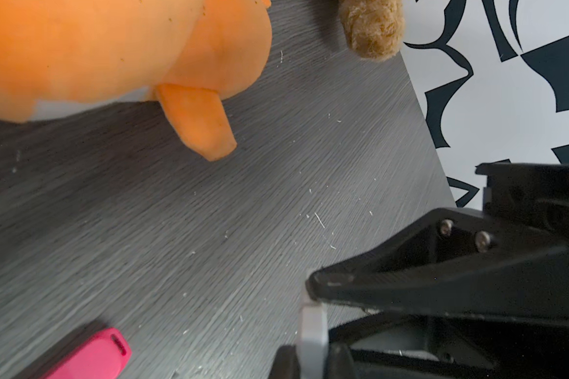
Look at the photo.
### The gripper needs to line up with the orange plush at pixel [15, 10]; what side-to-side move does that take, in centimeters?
For the orange plush at pixel [15, 10]: 6.6 centimeters to the left.

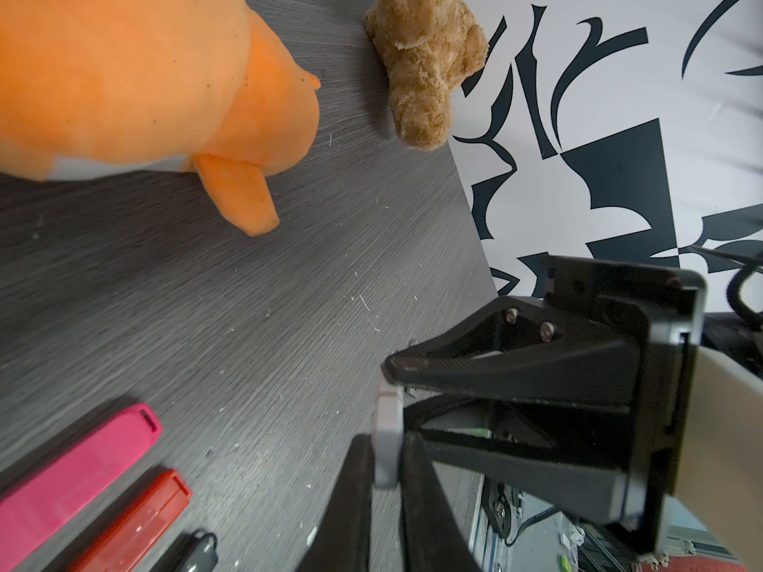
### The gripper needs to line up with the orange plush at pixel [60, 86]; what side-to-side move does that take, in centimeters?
For the orange plush at pixel [60, 86]: 7.4 centimeters to the left.

